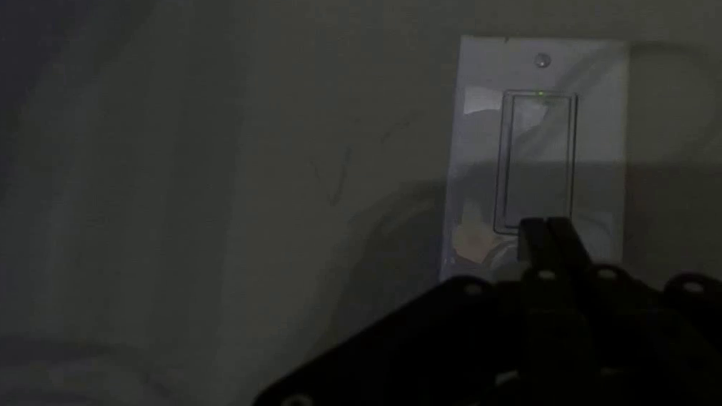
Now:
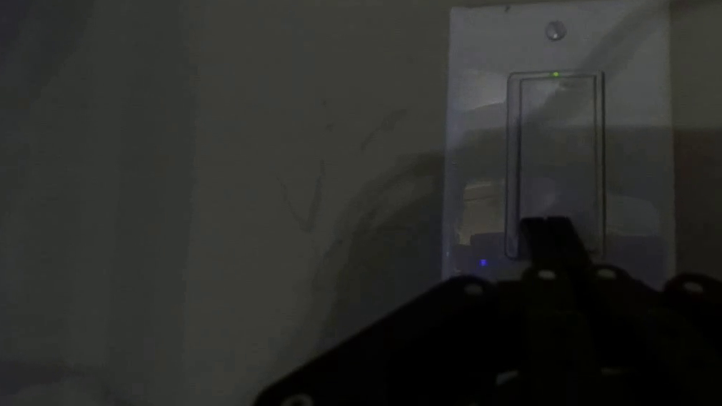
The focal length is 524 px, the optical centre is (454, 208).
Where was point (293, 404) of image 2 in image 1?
on the gripper
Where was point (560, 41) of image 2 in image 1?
[545, 68]
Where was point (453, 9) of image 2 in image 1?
[464, 36]
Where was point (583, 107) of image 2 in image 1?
[560, 122]
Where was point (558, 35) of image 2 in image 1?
[544, 63]
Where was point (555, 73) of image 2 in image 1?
[540, 93]
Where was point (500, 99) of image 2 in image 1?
[497, 108]
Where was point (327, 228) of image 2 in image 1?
[349, 203]
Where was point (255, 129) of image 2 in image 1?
[292, 118]
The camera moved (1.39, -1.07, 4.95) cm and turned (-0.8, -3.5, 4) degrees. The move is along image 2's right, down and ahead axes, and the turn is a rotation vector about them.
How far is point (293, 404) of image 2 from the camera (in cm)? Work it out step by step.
In image 1: it moves with the camera, so can't triangulate
Depth by eye ~ 8.6 cm
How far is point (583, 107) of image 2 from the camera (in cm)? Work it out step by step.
In image 1: (560, 122)
Lens distortion: small
With the camera's turn undone = (560, 122) rotated by (0.8, 3.5, -4) degrees = (587, 105)
Disparity in x = 587 - 583 = 4 px, too small to triangulate
Depth by eye ~ 18.7 cm
